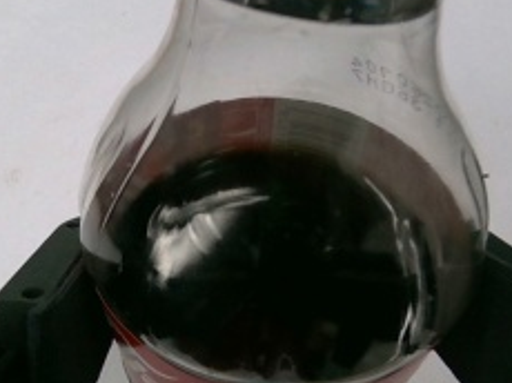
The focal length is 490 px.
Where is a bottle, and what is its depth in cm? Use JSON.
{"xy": [286, 203], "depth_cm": 6.7}
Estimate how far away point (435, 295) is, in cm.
7.4
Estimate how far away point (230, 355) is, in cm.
6.9
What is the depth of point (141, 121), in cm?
7.3
